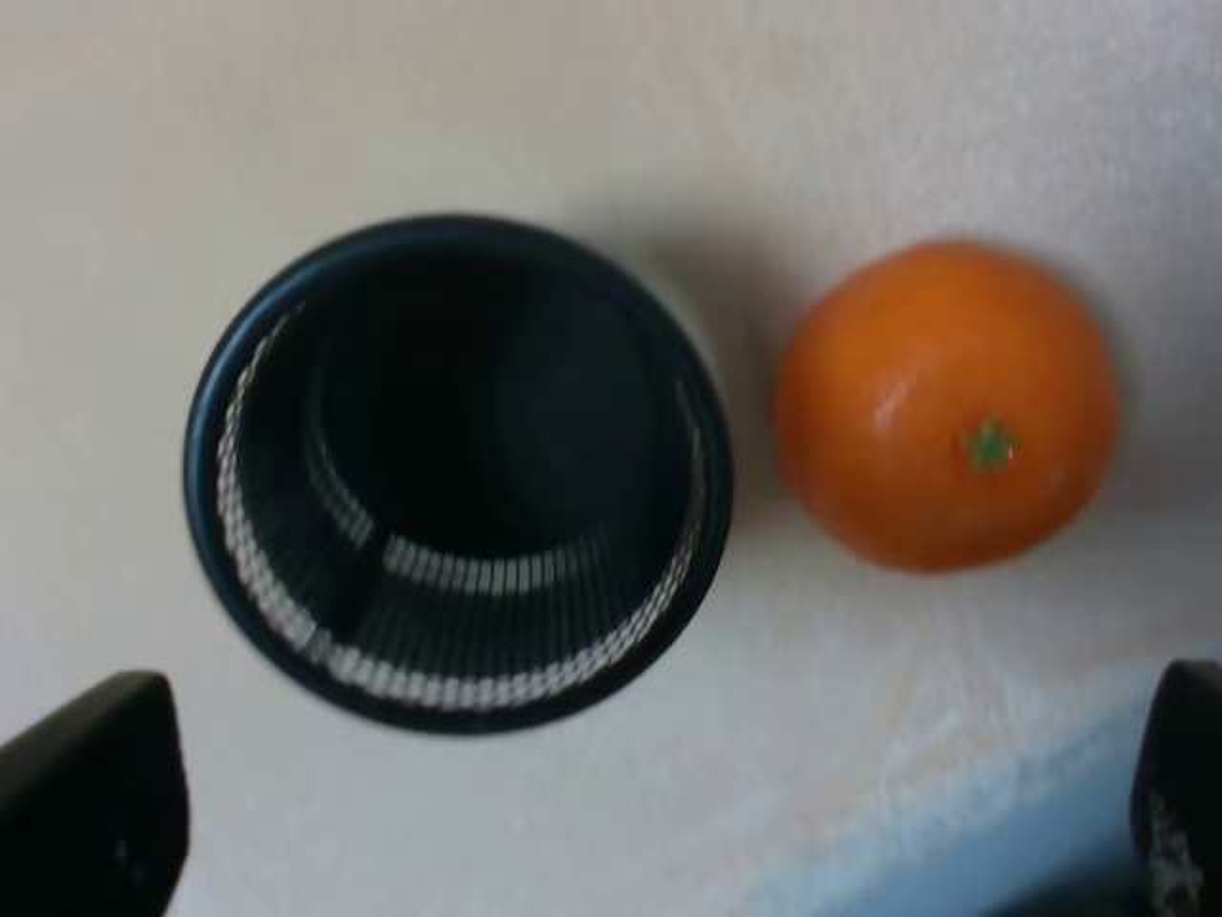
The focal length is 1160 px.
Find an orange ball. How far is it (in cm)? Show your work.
Location: (948, 392)
Edges: (804, 504), (1088, 315)
Apparent size = √((1088 − 804)² + (504 − 315)²) = 341 px
Physical size ≈ 7.1 cm
Depth = focal length × physical size ÷ apparent size = 1160 × 7.1 ÷ 341 = 24.2 cm
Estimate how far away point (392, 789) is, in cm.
29.6
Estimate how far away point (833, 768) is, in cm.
30.5
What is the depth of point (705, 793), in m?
0.304
